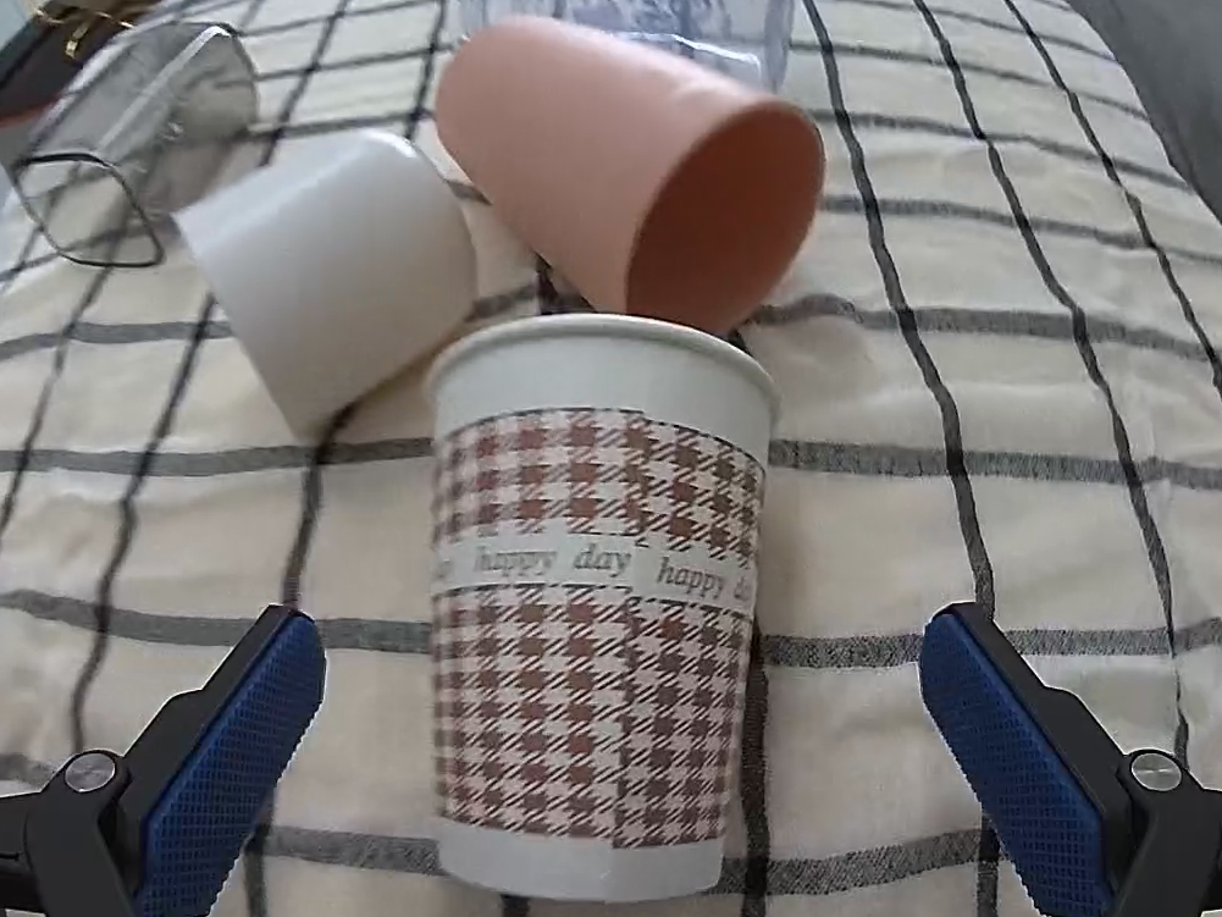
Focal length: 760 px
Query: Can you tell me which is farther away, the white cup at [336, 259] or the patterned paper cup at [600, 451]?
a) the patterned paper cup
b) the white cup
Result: b
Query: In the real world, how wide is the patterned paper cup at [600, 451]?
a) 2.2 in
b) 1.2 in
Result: a
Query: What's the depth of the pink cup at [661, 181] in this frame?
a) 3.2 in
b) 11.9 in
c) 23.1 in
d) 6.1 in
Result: d
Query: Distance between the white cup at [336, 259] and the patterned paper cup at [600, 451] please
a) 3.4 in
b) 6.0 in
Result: a
